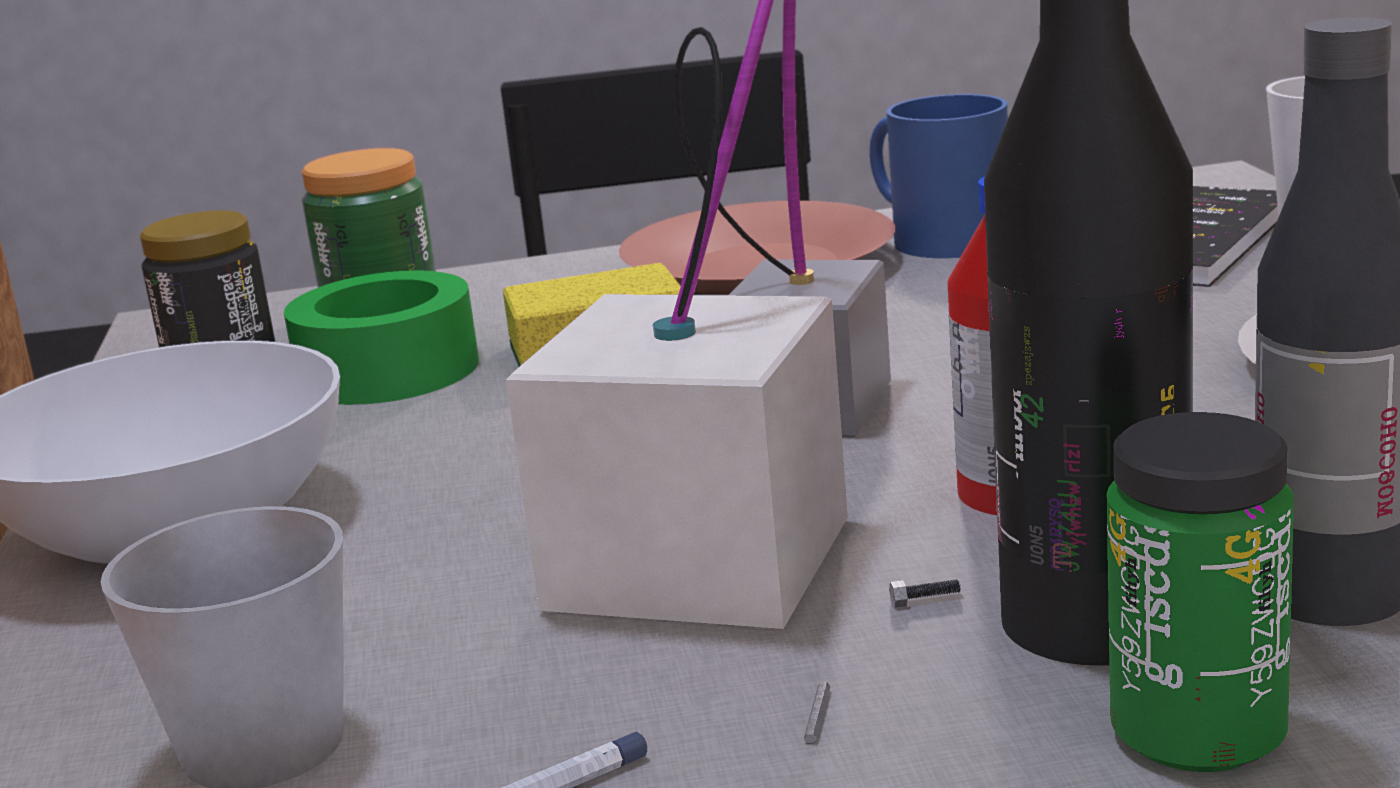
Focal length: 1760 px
<question>Pick the farther one: point <725, 88> or the mug located at <936, 168>.</question>
<answer>point <725, 88></answer>
<question>What's the depth to the cup located at <244, 656> (millimetres)? Roughly is fine. Digits only.</question>
<answer>632</answer>
<question>Depth-wise, point <452, 162> or the bottle located at <1338, 333>: which comes first?</question>
<answer>bottle located at <1338, 333></answer>
<question>Let me check the distance from the mug located at <936, 168> to the bolt located at <920, 590>. In millimetres, please. Roughly is fine. Digits only.</question>
<answer>507</answer>
<question>For this image, is point <307, 273> less than 2000 millimetres away from the camera?</question>
<answer>No.</answer>
<question>depth from camera for point <979, 232>
In millimetres, please. Roughly is fine. Digits only.</question>
<answer>796</answer>
